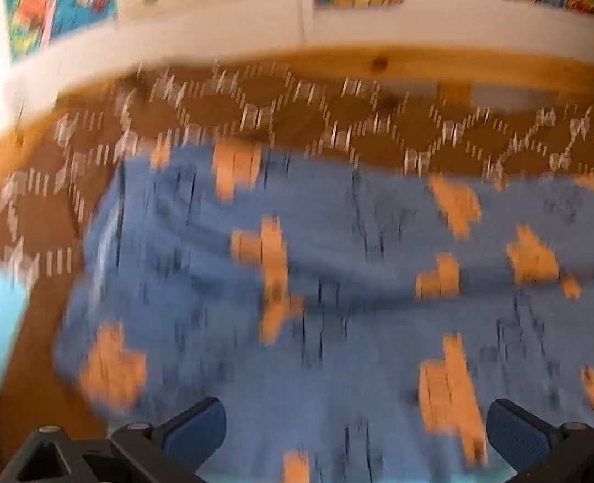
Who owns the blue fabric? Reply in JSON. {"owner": null, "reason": "can't tell from the photo"}
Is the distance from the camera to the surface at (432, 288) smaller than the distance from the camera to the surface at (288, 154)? Yep.
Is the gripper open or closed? It's open.
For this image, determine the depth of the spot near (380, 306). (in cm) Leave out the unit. 34.9
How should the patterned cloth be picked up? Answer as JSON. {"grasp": "pinch a raised fold or edge", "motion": "lift slowly", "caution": "avoid snagging or dragging the cloth"}
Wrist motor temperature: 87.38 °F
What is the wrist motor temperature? 87.38 °F
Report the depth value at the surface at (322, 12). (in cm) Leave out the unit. 57.4
